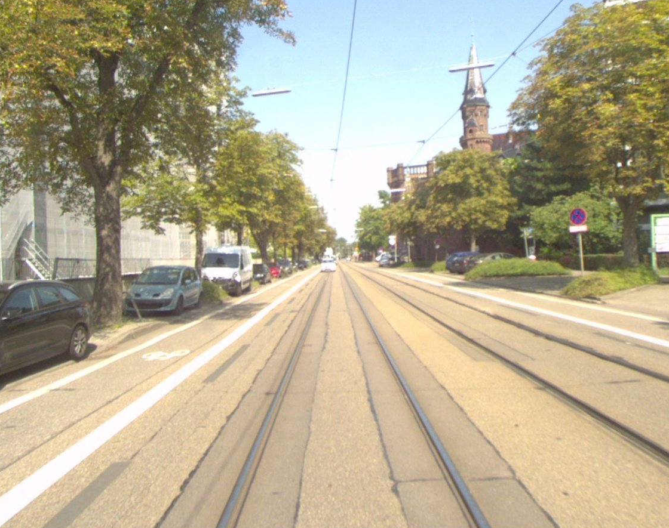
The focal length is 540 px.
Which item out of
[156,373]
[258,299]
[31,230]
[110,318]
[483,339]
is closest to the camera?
[156,373]

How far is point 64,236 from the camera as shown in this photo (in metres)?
34.1

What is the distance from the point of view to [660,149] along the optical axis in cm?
1711

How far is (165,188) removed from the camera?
21427 mm

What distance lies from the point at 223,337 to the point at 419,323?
4.56 meters

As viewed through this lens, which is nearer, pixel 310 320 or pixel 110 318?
pixel 110 318

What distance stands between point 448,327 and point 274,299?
469 inches

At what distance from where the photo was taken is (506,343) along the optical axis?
969 centimetres

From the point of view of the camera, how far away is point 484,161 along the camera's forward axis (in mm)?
44754

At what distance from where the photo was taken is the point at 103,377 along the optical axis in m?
8.61

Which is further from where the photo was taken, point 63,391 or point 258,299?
point 258,299

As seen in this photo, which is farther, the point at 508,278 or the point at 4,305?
the point at 508,278

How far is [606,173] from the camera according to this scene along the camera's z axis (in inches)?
823

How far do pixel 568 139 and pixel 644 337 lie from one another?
574 inches

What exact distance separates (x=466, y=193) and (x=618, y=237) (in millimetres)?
13920

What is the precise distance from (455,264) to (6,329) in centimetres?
3378

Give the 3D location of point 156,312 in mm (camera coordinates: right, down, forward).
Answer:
(-5361, 1454, 16385)

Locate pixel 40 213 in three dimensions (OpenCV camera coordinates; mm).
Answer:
(-17006, -2933, 31502)

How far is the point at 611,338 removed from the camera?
10020 mm

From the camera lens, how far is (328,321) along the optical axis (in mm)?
13976

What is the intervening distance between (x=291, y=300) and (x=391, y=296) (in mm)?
3931

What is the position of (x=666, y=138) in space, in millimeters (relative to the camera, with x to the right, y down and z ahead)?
(10362, -3910, 16941)

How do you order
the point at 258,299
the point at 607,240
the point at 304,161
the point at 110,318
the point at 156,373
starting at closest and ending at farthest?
the point at 156,373 < the point at 110,318 < the point at 258,299 < the point at 607,240 < the point at 304,161
